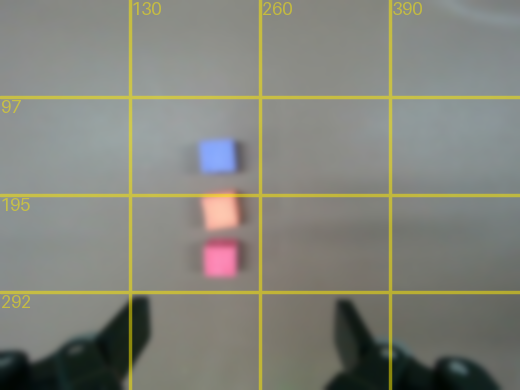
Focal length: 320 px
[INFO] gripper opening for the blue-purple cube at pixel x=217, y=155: 0.067 m
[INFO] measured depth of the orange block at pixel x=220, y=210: 0.593 m
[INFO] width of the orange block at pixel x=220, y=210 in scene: 0.065 m
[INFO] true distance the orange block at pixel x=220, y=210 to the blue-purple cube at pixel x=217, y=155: 0.103 m
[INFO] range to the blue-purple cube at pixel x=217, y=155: 0.576 m
